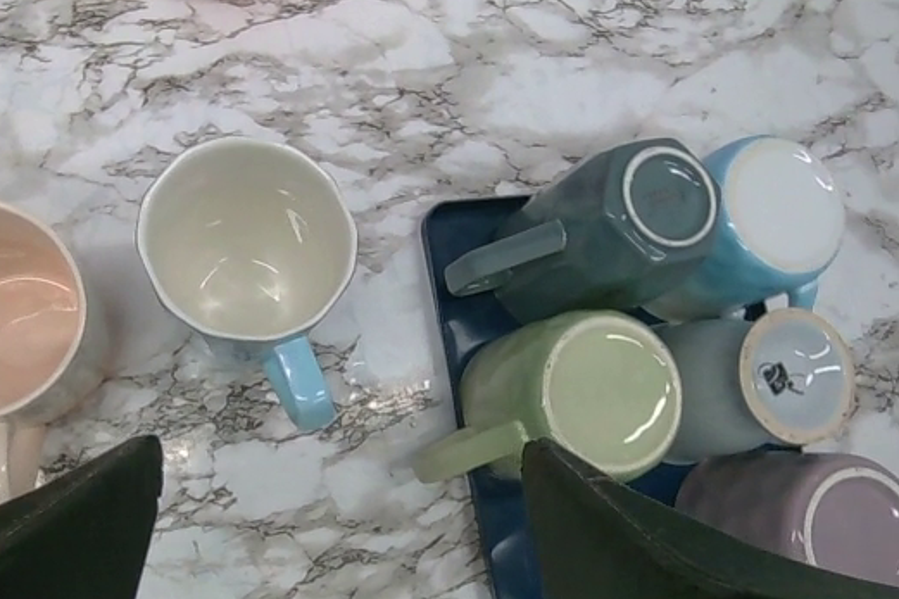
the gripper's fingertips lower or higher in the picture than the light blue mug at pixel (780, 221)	lower
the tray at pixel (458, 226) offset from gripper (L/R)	right: 59 mm
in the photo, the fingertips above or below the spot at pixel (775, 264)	below
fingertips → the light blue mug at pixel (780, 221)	301 mm
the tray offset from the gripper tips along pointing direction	237 mm
